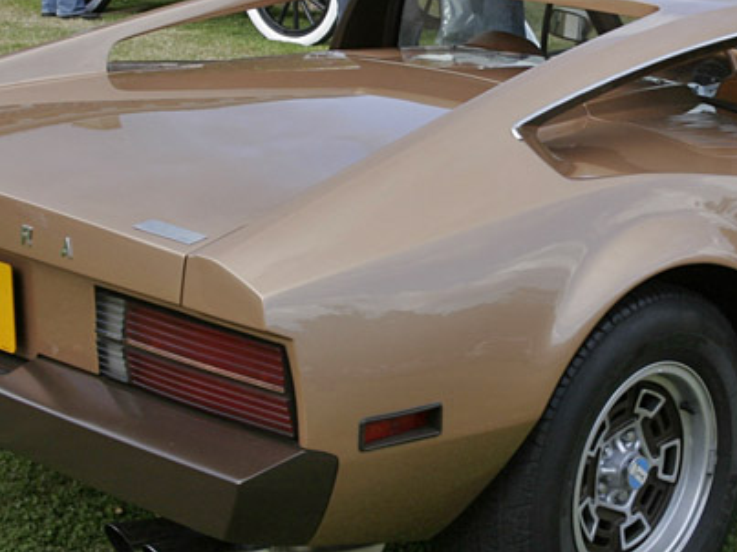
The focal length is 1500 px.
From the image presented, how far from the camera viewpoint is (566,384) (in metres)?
2.69

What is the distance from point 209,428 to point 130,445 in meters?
0.13

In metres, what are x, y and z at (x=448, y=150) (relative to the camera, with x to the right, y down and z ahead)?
(0.15, -0.23, 2.75)

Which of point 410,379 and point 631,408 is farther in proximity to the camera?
point 631,408

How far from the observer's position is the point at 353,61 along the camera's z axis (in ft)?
12.5

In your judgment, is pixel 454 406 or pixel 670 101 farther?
pixel 670 101

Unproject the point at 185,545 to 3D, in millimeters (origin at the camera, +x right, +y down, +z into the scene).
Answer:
(-314, 467, 2679)

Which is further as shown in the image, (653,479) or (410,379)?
(653,479)

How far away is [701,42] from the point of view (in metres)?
3.16

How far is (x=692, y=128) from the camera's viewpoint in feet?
11.2

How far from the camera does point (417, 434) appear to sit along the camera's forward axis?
2523mm

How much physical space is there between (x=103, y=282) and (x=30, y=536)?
1.03 metres

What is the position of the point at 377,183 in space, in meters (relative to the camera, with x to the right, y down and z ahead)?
(0.02, -0.16, 2.66)

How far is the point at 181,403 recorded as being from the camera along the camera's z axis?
8.58ft

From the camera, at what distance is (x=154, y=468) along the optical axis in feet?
8.33

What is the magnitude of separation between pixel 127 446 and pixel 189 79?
1.33 m

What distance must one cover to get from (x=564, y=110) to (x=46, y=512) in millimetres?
1541

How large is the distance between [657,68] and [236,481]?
4.36 feet

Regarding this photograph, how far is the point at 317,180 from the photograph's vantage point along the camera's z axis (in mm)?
2766

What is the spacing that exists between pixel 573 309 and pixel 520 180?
273mm

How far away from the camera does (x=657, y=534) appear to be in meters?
3.06
